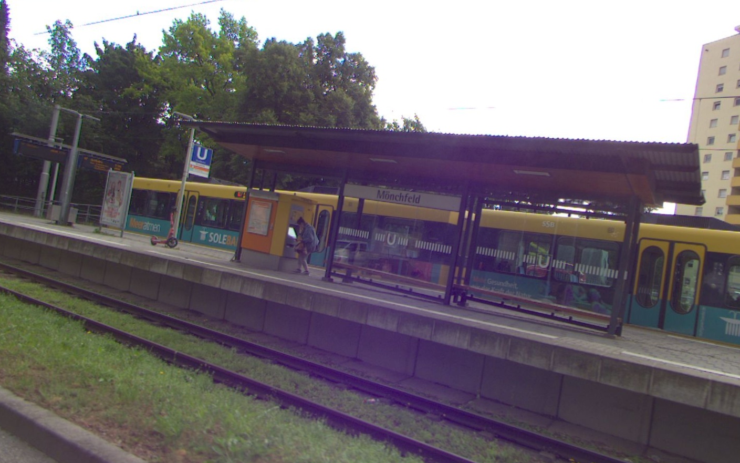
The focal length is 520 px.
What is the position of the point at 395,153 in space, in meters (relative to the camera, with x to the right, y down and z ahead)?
(0.53, -1.51, 10.45)

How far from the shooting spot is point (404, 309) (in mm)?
8207

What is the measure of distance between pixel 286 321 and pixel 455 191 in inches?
172

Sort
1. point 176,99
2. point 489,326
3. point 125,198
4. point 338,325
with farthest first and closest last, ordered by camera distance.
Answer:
point 176,99 > point 125,198 > point 338,325 > point 489,326

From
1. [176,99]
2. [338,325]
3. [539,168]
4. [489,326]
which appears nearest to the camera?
[489,326]

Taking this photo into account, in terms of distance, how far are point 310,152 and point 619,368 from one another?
320 inches

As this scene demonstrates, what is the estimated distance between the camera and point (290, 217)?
13.6 metres

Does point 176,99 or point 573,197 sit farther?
point 176,99

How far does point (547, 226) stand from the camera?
13.5m

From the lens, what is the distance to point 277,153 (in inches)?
517

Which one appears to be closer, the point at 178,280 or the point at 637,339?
the point at 637,339

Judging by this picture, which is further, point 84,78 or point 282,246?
point 84,78

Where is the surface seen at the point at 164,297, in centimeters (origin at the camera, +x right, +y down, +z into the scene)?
(-481, 151, 1261)

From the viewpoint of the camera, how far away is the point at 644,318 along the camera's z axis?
1179 centimetres

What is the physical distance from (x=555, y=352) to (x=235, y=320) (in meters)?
6.96

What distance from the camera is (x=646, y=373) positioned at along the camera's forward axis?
19.4ft

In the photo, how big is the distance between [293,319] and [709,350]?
780 cm

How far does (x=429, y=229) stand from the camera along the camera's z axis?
1552 centimetres

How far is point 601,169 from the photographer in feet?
26.6

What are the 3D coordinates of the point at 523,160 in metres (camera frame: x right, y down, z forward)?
(2.68, -1.20, 8.87)

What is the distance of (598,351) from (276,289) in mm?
5646

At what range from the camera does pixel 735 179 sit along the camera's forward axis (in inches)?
2905

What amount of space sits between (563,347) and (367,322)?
314 centimetres
